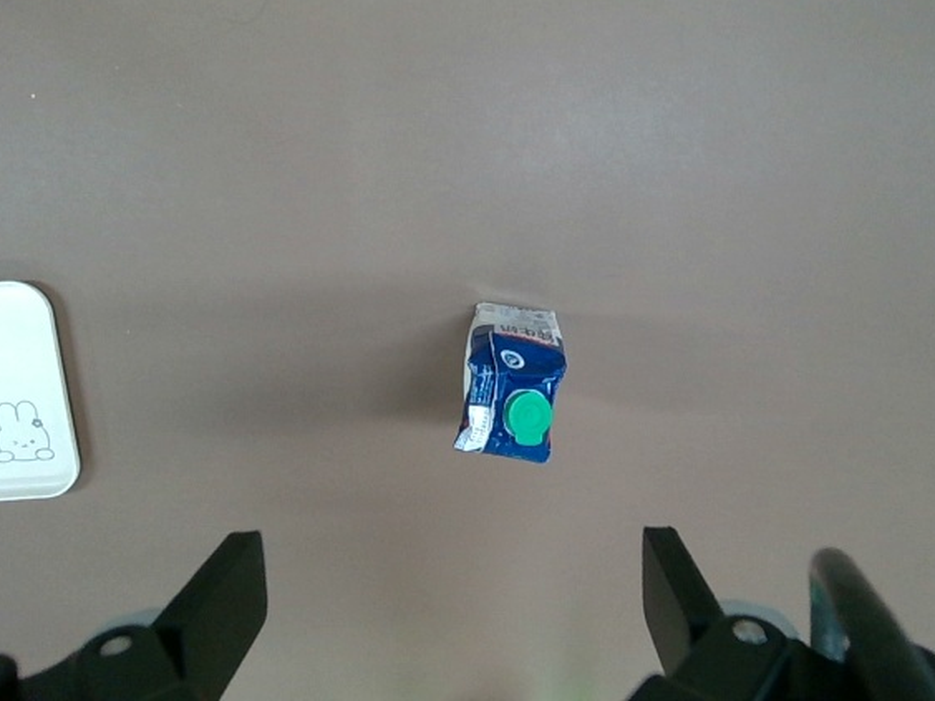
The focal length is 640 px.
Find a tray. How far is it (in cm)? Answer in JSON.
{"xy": [14, 386], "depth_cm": 62.5}
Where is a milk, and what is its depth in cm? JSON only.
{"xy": [513, 386], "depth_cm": 42.4}
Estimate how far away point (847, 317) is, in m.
0.616
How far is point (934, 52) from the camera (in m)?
0.574
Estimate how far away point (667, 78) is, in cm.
58.0
